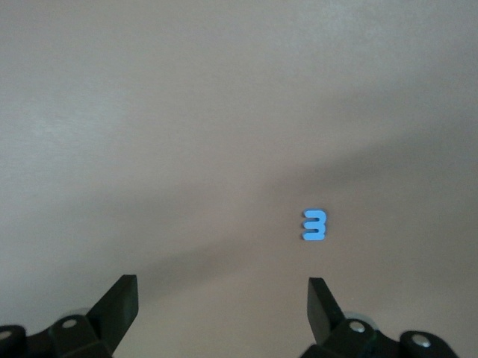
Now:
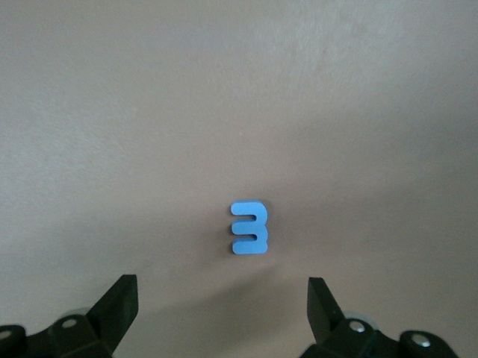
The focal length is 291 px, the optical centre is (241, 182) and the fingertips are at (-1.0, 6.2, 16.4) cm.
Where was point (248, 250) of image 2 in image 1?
[312, 238]
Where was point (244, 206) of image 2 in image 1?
[312, 212]
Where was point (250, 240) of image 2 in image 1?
[314, 232]
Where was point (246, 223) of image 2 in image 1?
[313, 222]
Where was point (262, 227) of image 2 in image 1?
[322, 225]
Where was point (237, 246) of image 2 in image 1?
[306, 235]
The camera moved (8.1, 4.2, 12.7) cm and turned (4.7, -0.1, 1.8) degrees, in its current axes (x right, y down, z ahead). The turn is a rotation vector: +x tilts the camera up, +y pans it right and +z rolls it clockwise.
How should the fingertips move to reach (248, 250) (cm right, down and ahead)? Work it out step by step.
Match in image 1: (312, 238)
Lens distortion: small
Corrected for the turn = (312, 238) rotated by (-4.7, 0.1, -1.8) degrees = (316, 261)
Shift in x = 316 - 248 = 68 px
Pixels from centre = 316 - 241 = 75 px
Depth = (focal length * move right - pixels from centre * move ahead) / shift = (291 * 8.1 - 75 * 12.7) / 68 = (2357.1 - 952.5) / 68 = 1404.6 / 68 = 20.7 cm
Right of the camera = (x - centre x) * depth / focal length = (248 - 241) * 20.7 / 291 = 0.5 cm
Down from the camera = (y - centre y) * depth / focal length = (250 - 182) * 20.7 / 291 = 4.8 cm
From the fingertips = (right, down, depth) - fingertips = (0.5, 4.8, 20.7) - (-1.0, 6.2, 16.4) = (1.5, -1.4, 4.3) cm
Would the fingertips close on that exact spot? no
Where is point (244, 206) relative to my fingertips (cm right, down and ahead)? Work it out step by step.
Match in image 1: (312, 212)
Lens distortion: small
Corrected for the turn = (312, 212) rotated by (-4.7, 0.1, -1.8) degrees = (315, 234)
Shift in x = 315 - 244 = 71 px
Pixels from centre = 315 - 241 = 74 px
Depth = (focal length * move right - pixels from centre * move ahead) / shift = (291 * 8.1 - 74 * 12.7) / 71 = (2357.1 - 939.8) / 71 = 1417.3 / 71 = 20.0 cm
Right of the camera = (x - centre x) * depth / focal length = (244 - 241) * 20.0 / 291 = 0.2 cm
Down from the camera = (y - centre y) * depth / focal length = (206 - 182) * 20.0 / 291 = 1.6 cm
From the fingertips = (right, down, depth) - fingertips = (0.2, 1.6, 20.0) - (-1.0, 6.2, 16.4) = (1.2, -4.6, 3.6) cm
Would the fingertips close on that exact spot? no
